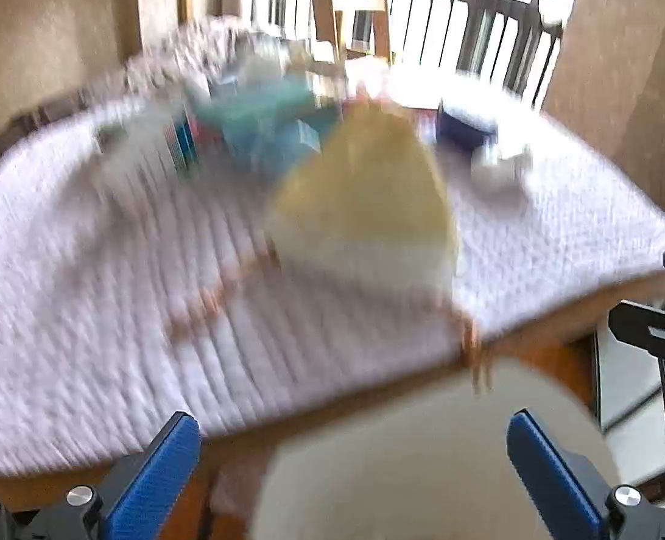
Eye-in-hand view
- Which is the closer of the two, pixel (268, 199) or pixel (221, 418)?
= pixel (221, 418)
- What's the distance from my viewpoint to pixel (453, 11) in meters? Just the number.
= 1.599
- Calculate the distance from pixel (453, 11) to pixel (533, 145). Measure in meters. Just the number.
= 1.850
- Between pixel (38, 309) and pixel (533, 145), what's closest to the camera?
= pixel (38, 309)
